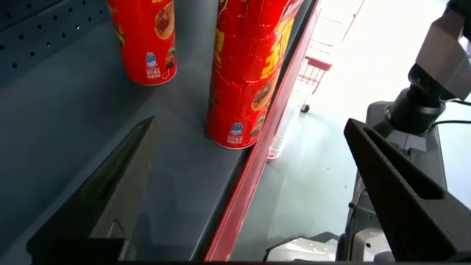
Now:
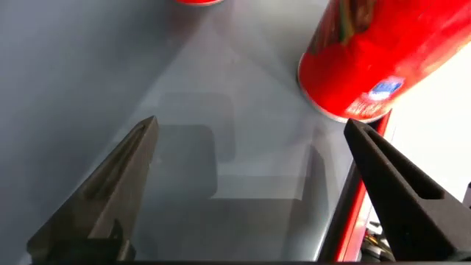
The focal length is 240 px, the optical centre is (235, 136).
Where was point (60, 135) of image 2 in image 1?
[58, 157]
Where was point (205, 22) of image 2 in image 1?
[153, 96]
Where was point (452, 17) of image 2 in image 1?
[239, 99]
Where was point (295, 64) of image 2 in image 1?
[204, 119]
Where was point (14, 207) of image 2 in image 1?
[25, 198]
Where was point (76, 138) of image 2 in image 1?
[68, 159]
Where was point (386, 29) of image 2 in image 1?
[223, 102]
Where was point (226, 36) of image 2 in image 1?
[165, 104]
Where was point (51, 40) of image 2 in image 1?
[52, 103]
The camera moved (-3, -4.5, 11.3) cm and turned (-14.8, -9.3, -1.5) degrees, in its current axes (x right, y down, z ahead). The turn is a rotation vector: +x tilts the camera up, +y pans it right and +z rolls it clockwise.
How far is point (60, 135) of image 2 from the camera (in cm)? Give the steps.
Same point in image 1: (58, 157)
Lens distortion: small
With the camera's turn undone = (58, 157) rotated by (14.8, 9.3, 1.5) degrees = (111, 92)
Disparity in x = 111 - 60 = 51 px
Pixels from centre = 111 - 235 = -124 px
Depth = (focal length · move right - pixels from centre · move ahead) / disparity = (240 · (-3) - (-124) · 11.3) / 51 = (-720 - (-1401.2)) / 51 = 681.2 / 51 = 13.4 cm
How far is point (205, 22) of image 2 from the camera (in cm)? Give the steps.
Same point in image 1: (153, 96)
Lens distortion: small
With the camera's turn undone = (153, 96) rotated by (14.8, 9.3, 1.5) degrees = (192, 29)
Disparity in x = 192 - 205 = -13 px
Pixels from centre = 192 - 235 = -43 px
Depth = (focal length · move right - pixels from centre · move ahead) / disparity = (240 · (-3) - (-43) · 11.3) / (-13) = (-720 - (-485.9)) / (-13) = -234.1 / (-13) = 18.0 cm
